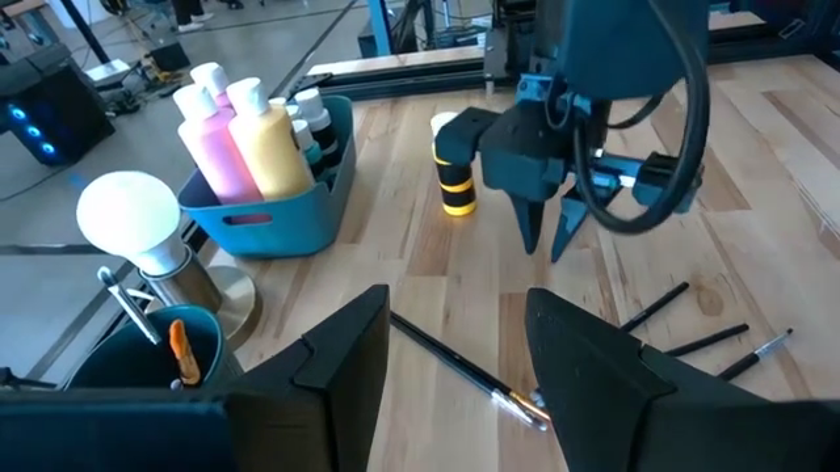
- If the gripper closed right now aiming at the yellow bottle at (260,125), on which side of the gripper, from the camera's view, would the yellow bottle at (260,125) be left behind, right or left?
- left
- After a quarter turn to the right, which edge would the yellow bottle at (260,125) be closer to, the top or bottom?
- top
